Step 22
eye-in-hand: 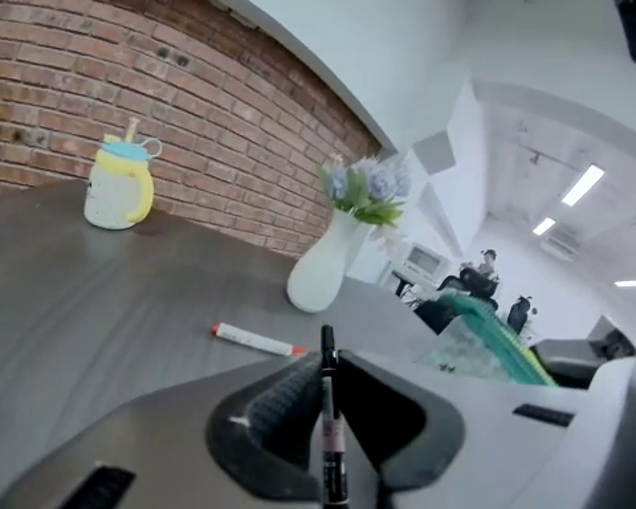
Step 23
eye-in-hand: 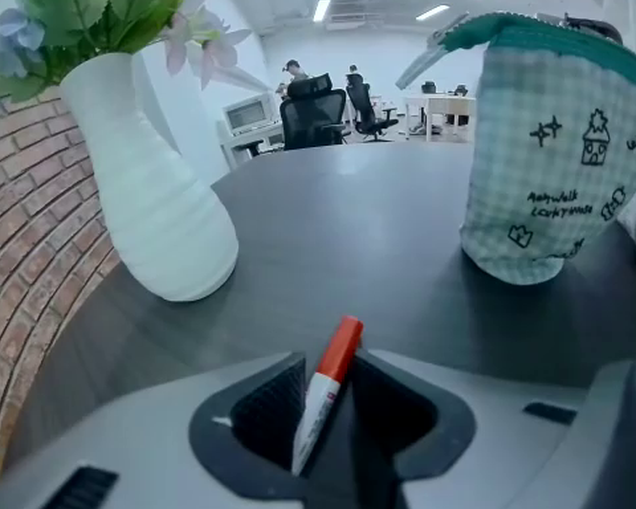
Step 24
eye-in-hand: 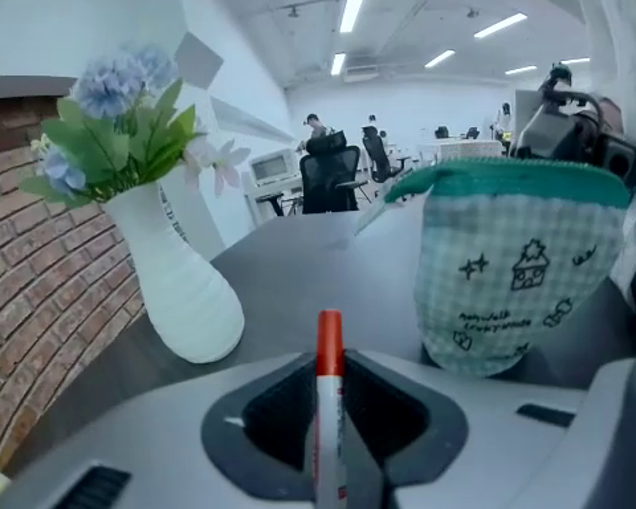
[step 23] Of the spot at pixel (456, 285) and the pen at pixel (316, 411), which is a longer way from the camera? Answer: the spot at pixel (456, 285)
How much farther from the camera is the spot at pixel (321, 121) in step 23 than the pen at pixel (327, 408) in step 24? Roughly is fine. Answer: 120 cm
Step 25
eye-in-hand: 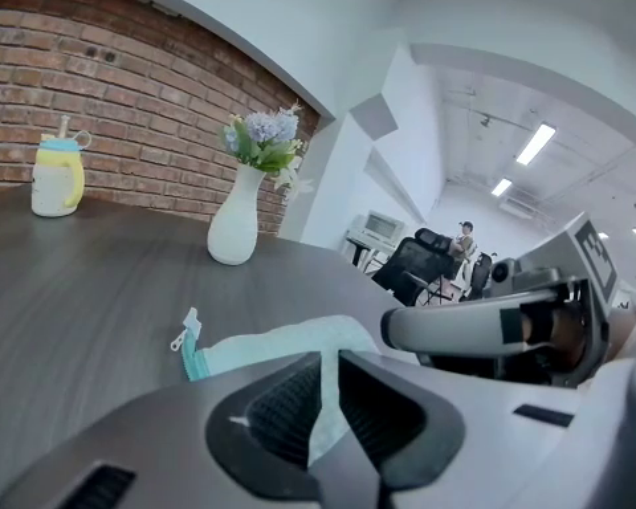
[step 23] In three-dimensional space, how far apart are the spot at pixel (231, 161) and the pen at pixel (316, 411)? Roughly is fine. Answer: 186 cm
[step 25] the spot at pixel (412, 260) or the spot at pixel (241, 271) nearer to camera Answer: the spot at pixel (241, 271)
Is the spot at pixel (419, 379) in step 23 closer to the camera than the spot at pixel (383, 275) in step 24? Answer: yes
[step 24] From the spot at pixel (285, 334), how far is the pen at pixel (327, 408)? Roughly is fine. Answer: 15 cm
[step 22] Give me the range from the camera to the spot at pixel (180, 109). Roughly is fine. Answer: 49 cm
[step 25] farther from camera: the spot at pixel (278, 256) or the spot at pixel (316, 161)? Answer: the spot at pixel (316, 161)
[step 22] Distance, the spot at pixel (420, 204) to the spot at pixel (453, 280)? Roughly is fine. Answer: 82 cm
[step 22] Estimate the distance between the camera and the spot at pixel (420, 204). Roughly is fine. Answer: 187 cm
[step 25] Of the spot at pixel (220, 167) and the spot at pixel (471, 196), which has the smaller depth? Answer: the spot at pixel (220, 167)
